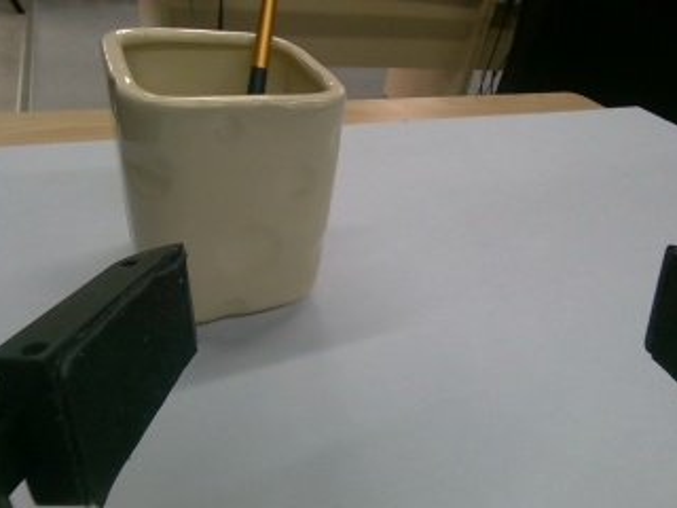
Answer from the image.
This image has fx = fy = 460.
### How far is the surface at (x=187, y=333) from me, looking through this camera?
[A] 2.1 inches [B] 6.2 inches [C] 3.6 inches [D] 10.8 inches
C

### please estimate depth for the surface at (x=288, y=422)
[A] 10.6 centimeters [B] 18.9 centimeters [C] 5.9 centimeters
B

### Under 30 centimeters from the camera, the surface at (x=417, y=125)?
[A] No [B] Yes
A

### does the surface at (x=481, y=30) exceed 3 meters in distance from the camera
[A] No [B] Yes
A

